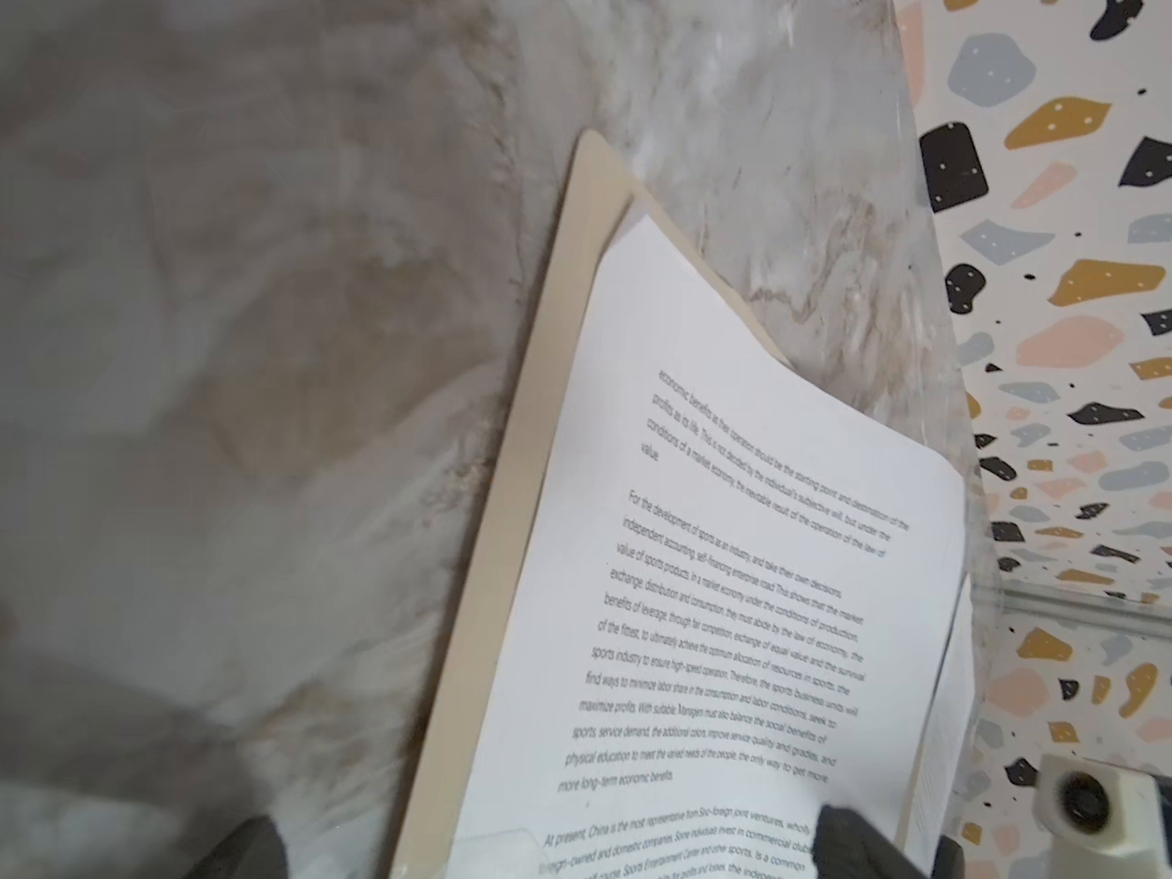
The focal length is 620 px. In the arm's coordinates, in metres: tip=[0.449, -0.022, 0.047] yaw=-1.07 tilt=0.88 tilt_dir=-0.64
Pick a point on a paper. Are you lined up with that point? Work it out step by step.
Paper: at (745, 552)
Going straight down, the gripper lands at: (400, 764)
Error right in the image: about 0.138 m
Error up in the image: about 0.015 m
Image right, in the arm's axes = (cos(yaw), sin(yaw)) = (cos(-1.07), sin(-1.07)) = (0.480, -0.877)
Image up, in the arm's axes = (-sin(yaw), cos(yaw)) = (0.877, 0.480)
Move = error right * image right + error up * image up = 0.138 * (0.480, -0.877) + 0.015 * (0.877, 0.480) = (0.079, -0.114) m
Goal = tip + move = (0.449, -0.022) + (0.079, -0.114) = (0.528, -0.136) m
Distance to move = sqrt(0.079^2 + (-0.114)^2) = 0.139 m
Lined up (within 0.02 m)? 0.139 >= 0.02, so no
